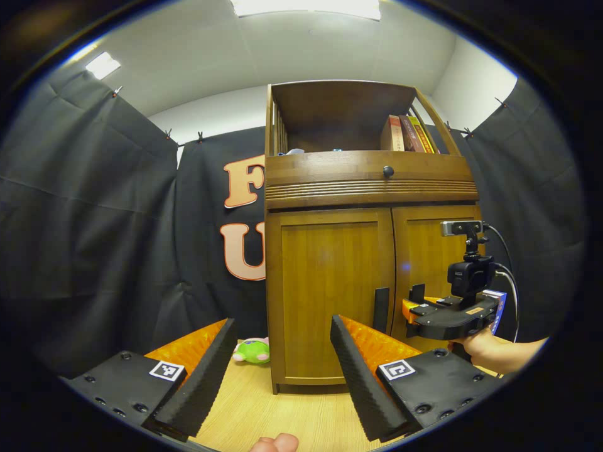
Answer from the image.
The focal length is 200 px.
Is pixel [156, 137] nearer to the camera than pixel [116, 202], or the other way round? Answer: pixel [116, 202]
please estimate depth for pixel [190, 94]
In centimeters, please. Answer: 169.0 centimetres
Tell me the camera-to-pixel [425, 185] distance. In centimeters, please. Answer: 42.2 centimetres
